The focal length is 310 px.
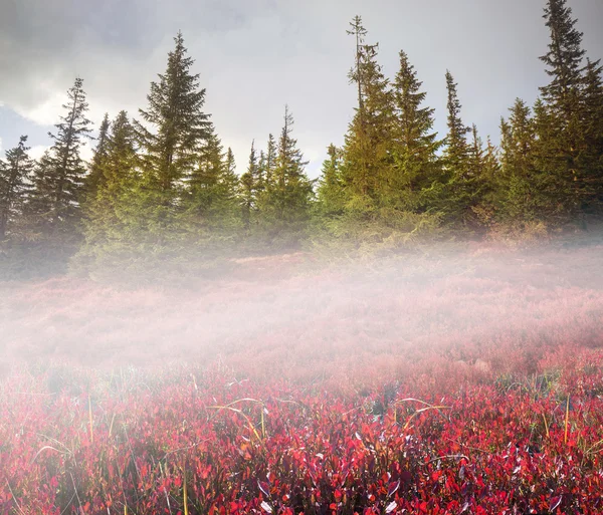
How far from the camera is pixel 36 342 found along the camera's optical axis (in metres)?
9.07

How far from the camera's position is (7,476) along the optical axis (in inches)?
86.2

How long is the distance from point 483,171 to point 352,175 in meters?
19.5

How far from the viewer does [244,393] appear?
14.2 ft

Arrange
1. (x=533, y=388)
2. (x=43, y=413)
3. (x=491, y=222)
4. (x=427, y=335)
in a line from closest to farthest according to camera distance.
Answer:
(x=43, y=413), (x=533, y=388), (x=427, y=335), (x=491, y=222)

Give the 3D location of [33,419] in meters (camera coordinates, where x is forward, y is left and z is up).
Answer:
(3.24, 2.83, -1.71)

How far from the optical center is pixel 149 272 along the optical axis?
55.5ft

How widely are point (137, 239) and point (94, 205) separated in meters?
9.87

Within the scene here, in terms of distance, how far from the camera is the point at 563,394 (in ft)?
13.6

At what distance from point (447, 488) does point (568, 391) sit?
358cm

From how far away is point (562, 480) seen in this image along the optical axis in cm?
202

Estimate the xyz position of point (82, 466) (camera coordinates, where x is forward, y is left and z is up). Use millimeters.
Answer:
(2379, 1696, -1622)

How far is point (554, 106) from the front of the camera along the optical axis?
2503 centimetres

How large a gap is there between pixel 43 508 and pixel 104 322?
10942 millimetres

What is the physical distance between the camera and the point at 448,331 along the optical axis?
315 inches

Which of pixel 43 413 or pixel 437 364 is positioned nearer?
pixel 43 413

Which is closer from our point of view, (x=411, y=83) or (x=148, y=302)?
(x=148, y=302)

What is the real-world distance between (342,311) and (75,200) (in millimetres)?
28008

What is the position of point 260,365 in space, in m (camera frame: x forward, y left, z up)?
(6.32, 0.84, -2.24)

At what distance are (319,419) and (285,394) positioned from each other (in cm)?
121

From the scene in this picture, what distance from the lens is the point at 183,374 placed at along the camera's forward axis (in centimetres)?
566

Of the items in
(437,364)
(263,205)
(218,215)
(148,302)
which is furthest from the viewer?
(263,205)

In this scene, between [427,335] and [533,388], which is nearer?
[533,388]
